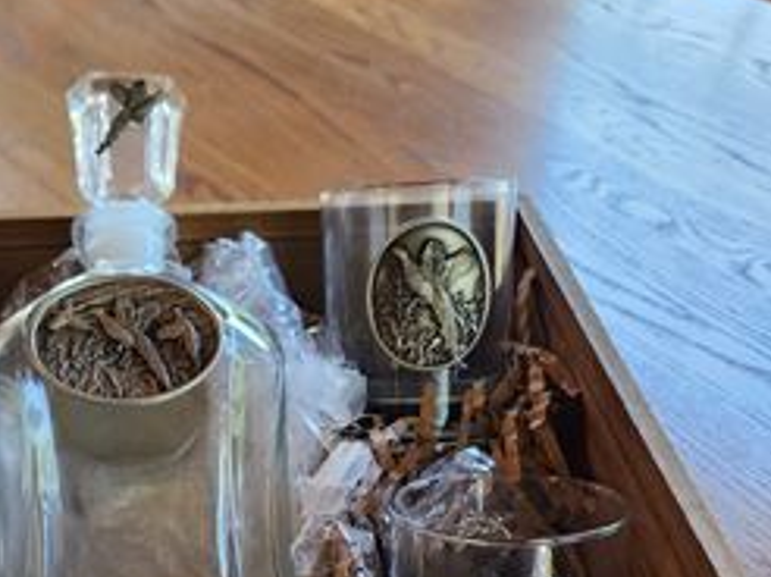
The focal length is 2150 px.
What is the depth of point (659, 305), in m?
0.864
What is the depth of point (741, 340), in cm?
83.8
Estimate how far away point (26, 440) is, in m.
0.680
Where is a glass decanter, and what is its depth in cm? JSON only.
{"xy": [130, 446], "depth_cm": 65.4}
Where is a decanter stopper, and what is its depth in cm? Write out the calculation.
Location: (126, 167)
Edge pixels: (123, 268), (126, 76)
Span in the image = √((126 − 123)² + (268 − 76)²) = 192 px
Physical span ≈ 7.0 cm
Depth = focal length × physical span / span in the image = 2150 × 7.0 / 192 = 78.4 cm
